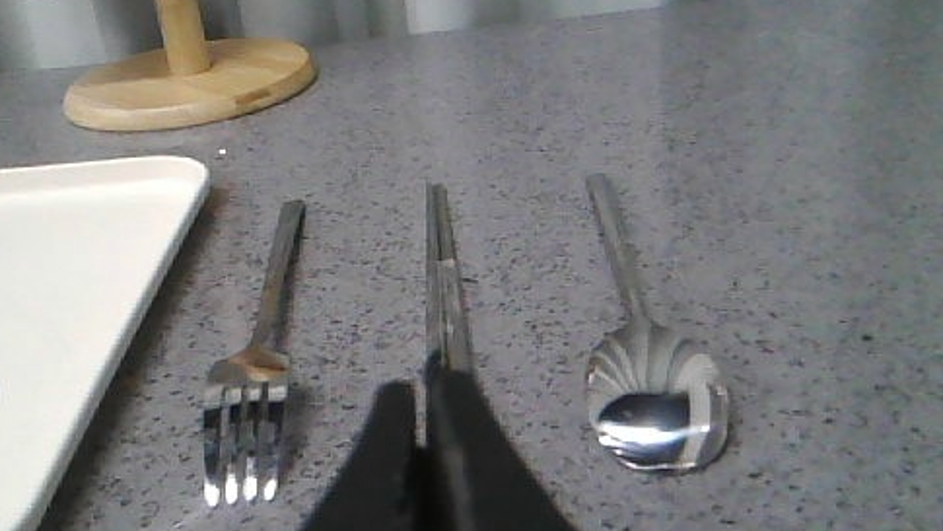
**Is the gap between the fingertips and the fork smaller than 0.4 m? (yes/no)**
Yes

